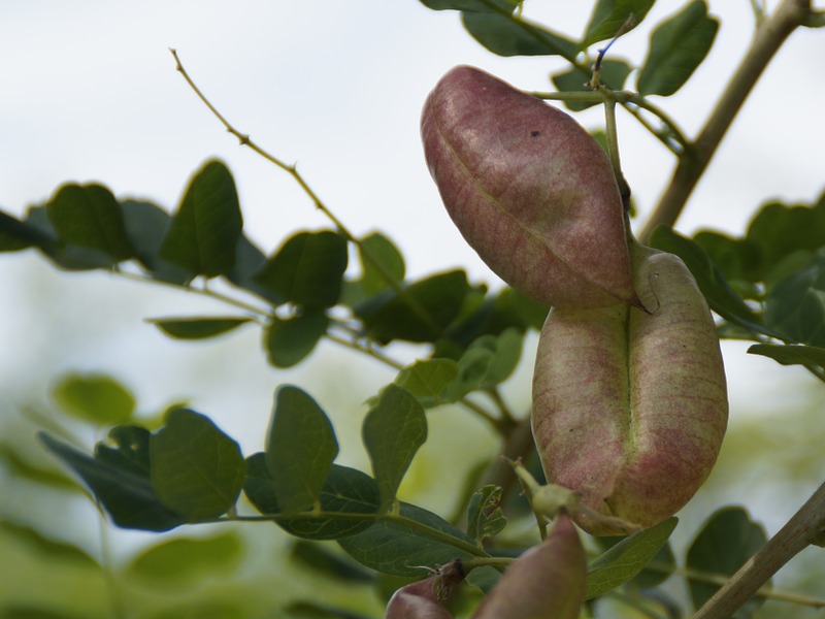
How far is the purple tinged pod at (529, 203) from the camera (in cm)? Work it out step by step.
Endpoints: (444, 74), (637, 303)
True size ≈ 5.0 cm
Size in the image = sqrt((637 - 444)^2 + (303 - 74)^2) = 299 px
Focal length ≈ 4360 px
Distance = focal length * true size / size in the image = 4360 * 5.0 / 299 = 72.9 cm
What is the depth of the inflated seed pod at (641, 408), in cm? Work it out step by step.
Endpoints: (636, 246), (638, 529)
True size ≈ 4.7 cm
Size in the image = sqrt((638 - 636)^2 + (529 - 246)^2) = 283 px
Distance = focal length * true size / size in the image = 4360 * 4.7 / 283 = 72.4 cm
